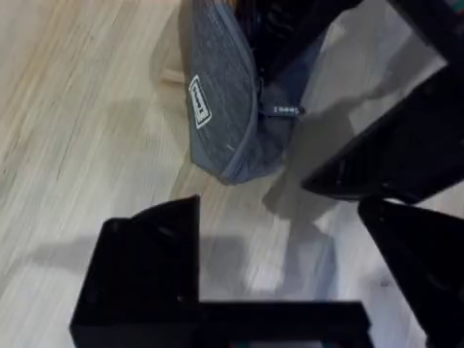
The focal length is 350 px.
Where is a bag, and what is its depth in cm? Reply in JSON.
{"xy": [246, 111], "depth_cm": 24.2}
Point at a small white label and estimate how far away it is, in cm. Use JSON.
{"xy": [202, 114], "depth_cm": 27.6}
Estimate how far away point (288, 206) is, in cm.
30.8
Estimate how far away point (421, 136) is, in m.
0.162
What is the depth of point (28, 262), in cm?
27.4
